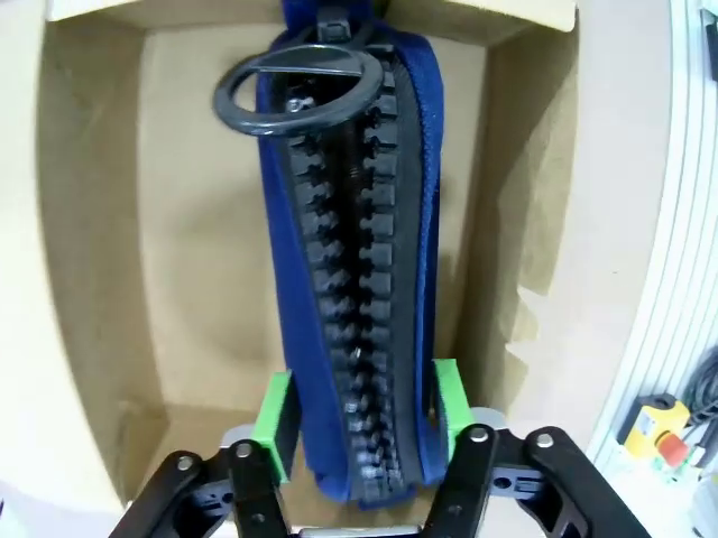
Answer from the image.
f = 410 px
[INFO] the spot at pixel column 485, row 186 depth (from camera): 19.4 cm
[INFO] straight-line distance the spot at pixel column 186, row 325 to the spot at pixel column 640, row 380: 52.9 cm
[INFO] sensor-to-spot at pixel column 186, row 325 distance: 22.2 cm
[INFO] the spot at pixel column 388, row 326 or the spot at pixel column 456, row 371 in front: The spot at pixel column 388, row 326
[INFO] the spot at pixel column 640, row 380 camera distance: 43.6 cm
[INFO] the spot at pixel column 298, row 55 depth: 8.9 cm
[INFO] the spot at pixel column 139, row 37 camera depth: 15.9 cm
